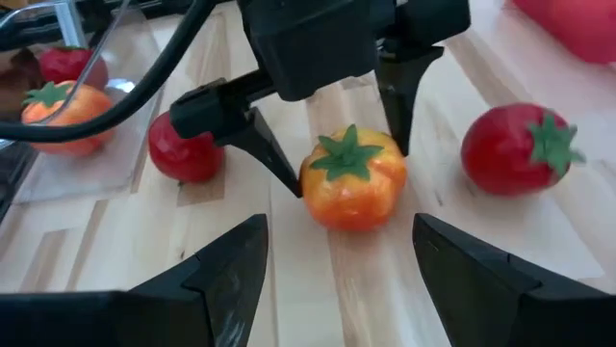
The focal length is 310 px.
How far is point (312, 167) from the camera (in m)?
0.22
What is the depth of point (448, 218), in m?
0.24
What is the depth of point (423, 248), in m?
0.10
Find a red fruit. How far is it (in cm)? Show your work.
Pixel: (518, 154)
Opposite edges: (511, 104), (529, 192)
Size in pixels = √((529 − 511)² + (192 − 104)²) = 90 px
Actual size ≈ 6.3 cm
Distance = focal length × actual size / size in pixels = 310 × 6.3 / 90 = 21.7 cm
